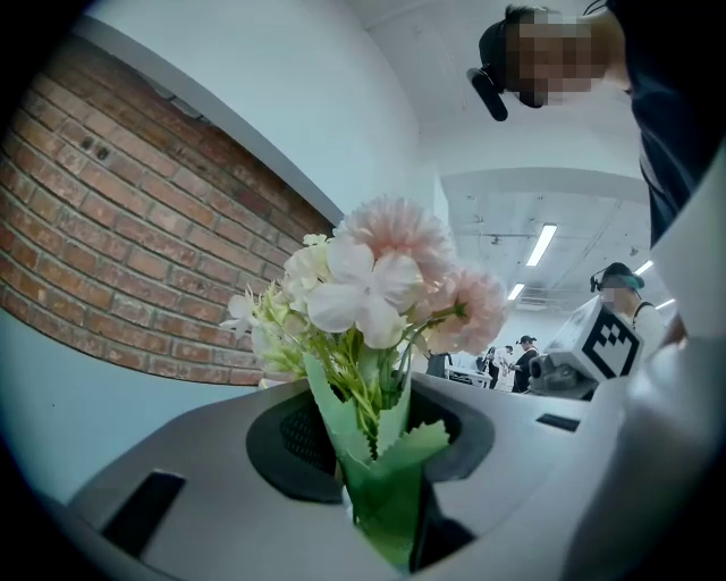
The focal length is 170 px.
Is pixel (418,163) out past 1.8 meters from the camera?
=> Nope
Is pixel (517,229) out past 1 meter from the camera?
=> Yep
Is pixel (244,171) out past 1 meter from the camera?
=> Nope
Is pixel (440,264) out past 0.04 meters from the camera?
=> Yep
